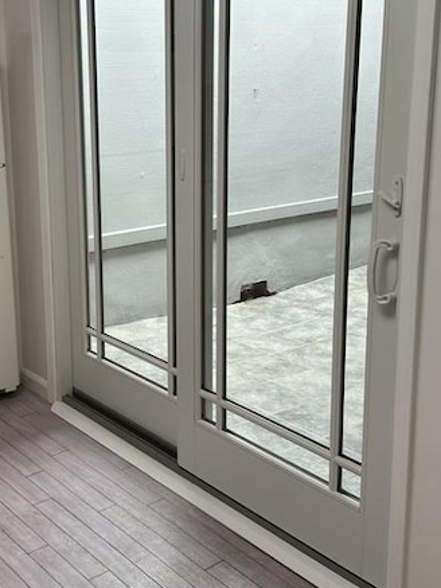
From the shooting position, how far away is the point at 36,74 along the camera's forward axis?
337 centimetres

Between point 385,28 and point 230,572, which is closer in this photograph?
point 385,28

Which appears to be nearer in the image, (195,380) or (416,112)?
(416,112)

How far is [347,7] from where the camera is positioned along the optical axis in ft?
7.15

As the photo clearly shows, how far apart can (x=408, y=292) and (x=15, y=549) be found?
1.56 m

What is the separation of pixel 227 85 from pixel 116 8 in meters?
0.75

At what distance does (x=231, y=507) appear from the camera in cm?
290

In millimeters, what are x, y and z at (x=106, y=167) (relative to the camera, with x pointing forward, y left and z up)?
(3308, 478, 532)

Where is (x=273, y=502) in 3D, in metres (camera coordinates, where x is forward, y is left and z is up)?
(2.76, -0.17, -0.70)

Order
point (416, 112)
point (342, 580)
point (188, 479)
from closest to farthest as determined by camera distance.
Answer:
point (416, 112) < point (342, 580) < point (188, 479)

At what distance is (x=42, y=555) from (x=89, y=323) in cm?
120

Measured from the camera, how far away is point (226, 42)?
101 inches

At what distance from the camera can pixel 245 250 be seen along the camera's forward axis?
8.96 feet

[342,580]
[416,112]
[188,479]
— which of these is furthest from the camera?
[188,479]

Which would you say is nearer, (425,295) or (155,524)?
(425,295)

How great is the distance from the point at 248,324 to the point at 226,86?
81 centimetres

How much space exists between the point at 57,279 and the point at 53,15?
3.83 feet

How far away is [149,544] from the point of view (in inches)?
107

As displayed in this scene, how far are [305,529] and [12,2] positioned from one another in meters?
2.50

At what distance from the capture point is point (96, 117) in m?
3.28

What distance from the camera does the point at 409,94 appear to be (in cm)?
205

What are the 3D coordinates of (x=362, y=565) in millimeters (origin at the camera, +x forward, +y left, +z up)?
(2496, -420, -810)

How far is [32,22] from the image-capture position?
3.31m
